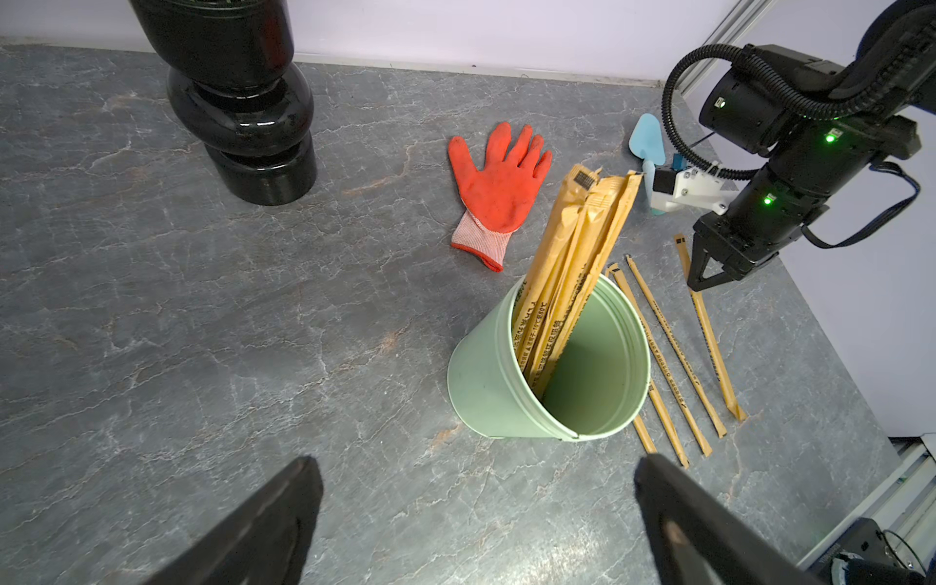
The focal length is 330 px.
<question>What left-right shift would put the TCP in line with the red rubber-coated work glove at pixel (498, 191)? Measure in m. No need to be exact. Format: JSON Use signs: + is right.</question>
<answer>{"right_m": 0.04}</answer>
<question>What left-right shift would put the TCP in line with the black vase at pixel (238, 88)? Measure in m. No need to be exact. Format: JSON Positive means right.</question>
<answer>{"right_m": -0.17}</answer>
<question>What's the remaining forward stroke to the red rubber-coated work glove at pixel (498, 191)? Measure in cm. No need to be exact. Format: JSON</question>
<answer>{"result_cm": 37}</answer>
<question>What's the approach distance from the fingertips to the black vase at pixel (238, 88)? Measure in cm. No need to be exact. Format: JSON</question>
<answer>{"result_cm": 21}</answer>
